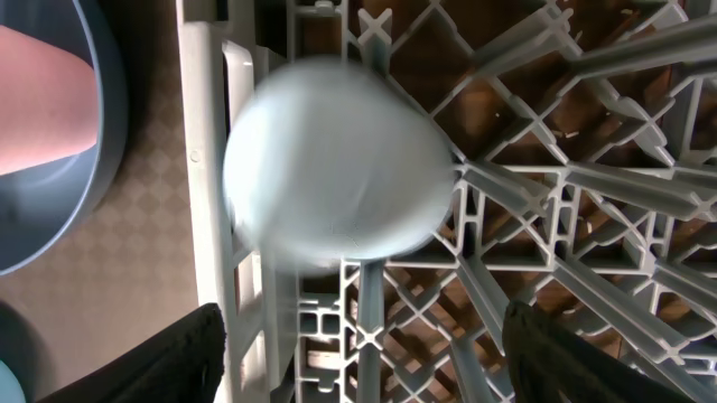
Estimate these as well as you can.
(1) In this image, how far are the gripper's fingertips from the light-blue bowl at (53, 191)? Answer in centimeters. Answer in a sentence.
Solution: Distance is 22.6 cm.
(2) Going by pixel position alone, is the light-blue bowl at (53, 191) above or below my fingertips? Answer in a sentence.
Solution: The light-blue bowl at (53, 191) appears above the fingertips in the photo.
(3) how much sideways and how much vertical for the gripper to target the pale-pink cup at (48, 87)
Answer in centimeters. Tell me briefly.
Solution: Just 13.3 cm to the left and 5.1 cm up.
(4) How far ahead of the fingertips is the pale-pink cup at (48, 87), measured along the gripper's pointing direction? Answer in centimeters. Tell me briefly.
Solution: About 8.9 cm.
